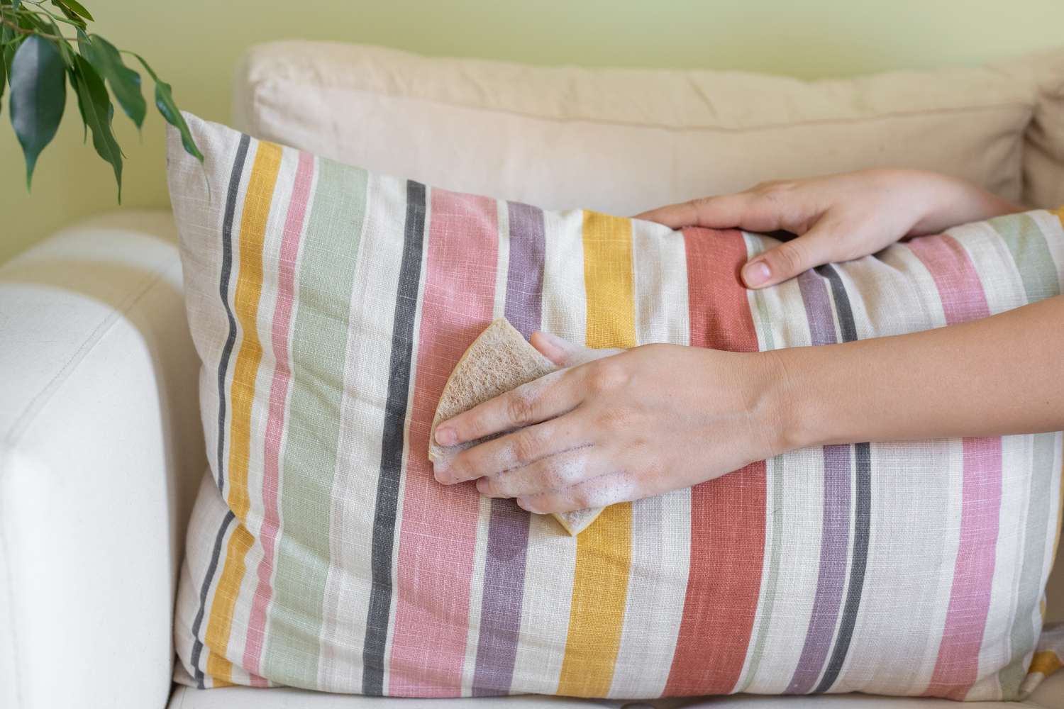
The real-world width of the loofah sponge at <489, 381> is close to 6.4 cm.
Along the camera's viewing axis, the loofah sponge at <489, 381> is 60.2 cm out.
